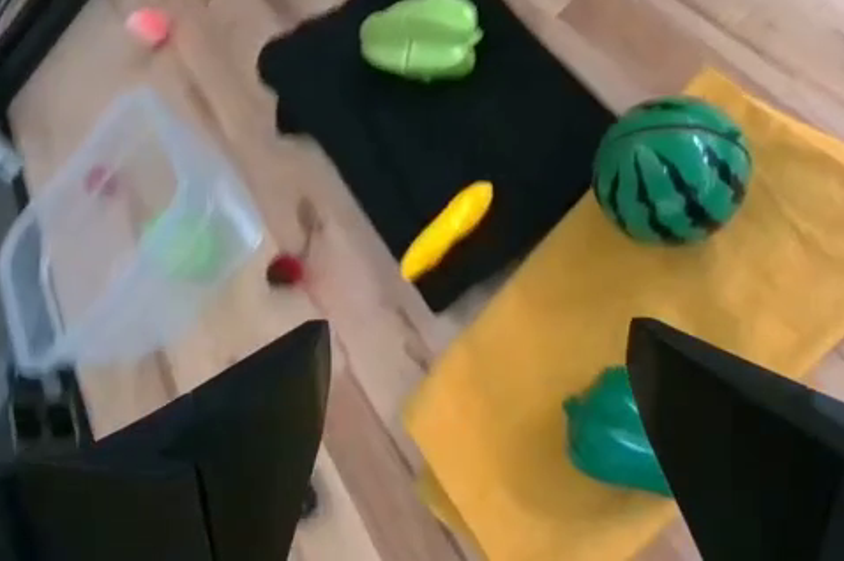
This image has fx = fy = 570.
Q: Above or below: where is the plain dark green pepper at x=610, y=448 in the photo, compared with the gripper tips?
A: below
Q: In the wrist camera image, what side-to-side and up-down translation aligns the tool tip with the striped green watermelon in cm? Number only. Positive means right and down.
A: [+8.0, -1.2]
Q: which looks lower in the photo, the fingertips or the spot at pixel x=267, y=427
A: the spot at pixel x=267, y=427
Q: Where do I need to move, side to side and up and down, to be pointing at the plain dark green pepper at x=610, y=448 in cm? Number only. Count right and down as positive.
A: [+5.9, +9.9]
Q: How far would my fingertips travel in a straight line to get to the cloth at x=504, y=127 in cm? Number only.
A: 22.3
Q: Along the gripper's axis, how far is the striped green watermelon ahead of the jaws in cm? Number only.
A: 11.7
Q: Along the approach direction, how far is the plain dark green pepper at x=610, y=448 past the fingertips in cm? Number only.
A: 8.6
